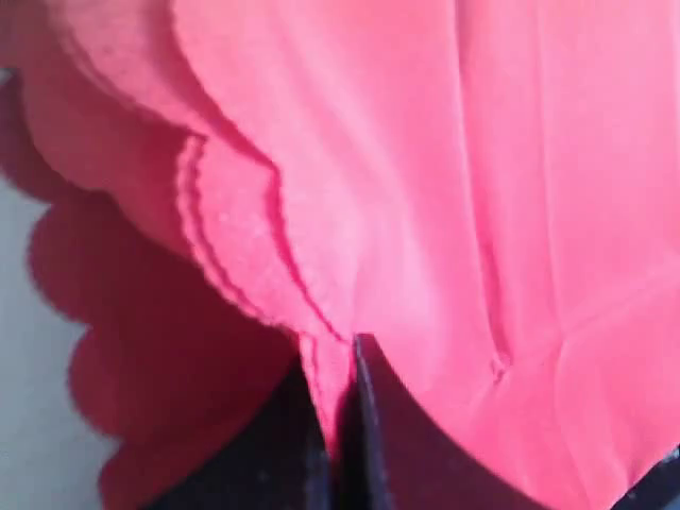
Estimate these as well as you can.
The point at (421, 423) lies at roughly 8.0 centimetres from the camera.
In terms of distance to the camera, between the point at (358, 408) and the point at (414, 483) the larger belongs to the point at (358, 408).
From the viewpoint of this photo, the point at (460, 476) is 6.6 centimetres away.
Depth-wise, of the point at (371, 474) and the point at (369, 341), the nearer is the point at (371, 474).
